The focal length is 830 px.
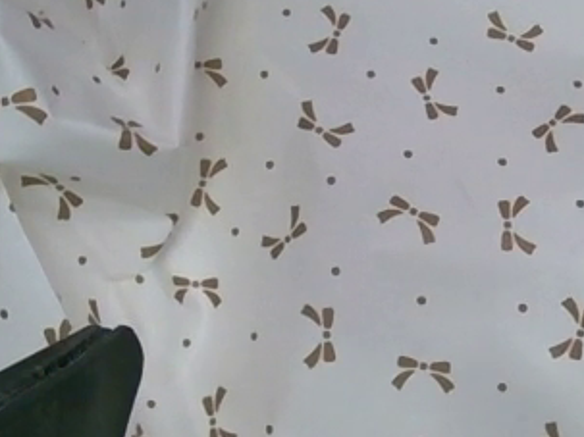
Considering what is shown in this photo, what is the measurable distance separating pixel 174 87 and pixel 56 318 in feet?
0.236

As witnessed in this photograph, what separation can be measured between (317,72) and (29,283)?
0.103 m

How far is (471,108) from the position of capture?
9.74 inches

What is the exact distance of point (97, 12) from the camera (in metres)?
0.263

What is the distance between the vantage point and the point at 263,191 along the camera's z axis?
0.819 feet

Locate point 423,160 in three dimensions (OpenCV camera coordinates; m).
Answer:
(0.040, -0.017, 0.245)

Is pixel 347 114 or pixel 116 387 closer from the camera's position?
pixel 116 387

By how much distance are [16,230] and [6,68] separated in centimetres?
4.9

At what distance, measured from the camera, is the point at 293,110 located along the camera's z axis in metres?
0.252

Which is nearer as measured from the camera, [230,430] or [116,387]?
[116,387]

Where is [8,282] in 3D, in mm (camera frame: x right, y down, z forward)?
(-79, 18, 246)

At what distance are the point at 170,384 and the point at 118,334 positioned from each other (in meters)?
0.104

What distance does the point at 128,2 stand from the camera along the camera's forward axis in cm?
25.3

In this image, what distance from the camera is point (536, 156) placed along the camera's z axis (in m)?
0.242

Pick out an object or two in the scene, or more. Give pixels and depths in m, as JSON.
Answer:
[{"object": "bag", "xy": [382, 122], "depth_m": 0.249}]

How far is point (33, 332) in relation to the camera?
24.3cm

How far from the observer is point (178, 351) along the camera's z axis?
249 mm
